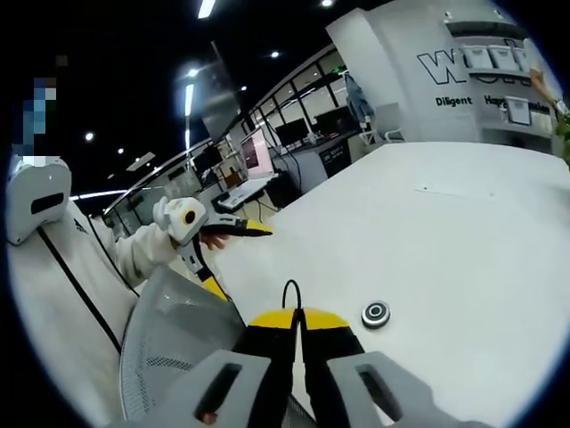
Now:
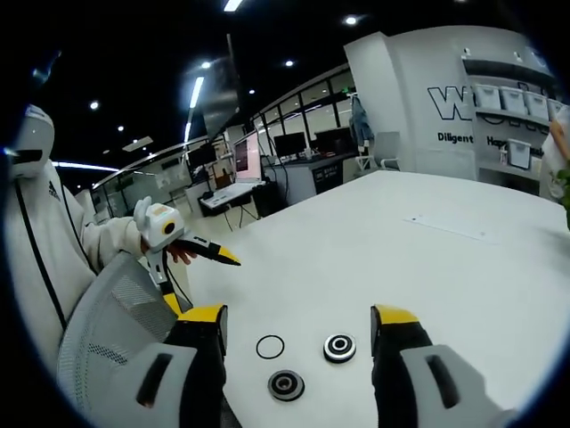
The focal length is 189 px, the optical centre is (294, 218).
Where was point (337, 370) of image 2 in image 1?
[375, 335]
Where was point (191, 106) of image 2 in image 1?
[187, 114]
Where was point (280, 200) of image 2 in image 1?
[295, 189]
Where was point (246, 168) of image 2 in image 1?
[256, 163]
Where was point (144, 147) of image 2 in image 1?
[148, 163]
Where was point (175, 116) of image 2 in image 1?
[172, 126]
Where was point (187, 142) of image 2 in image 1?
[189, 149]
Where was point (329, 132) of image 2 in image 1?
[329, 113]
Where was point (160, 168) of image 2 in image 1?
[167, 179]
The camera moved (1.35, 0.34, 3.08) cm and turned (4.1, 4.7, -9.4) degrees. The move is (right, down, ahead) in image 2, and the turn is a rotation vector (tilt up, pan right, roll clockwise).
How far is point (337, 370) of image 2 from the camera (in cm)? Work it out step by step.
Match in image 1: (375, 335)
Lens distortion: too large to triangulate
Depth ≈ 17.6 cm
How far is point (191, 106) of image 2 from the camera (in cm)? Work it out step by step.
Match in image 1: (187, 114)
Lens distortion: too large to triangulate
Depth ≈ 293.0 cm
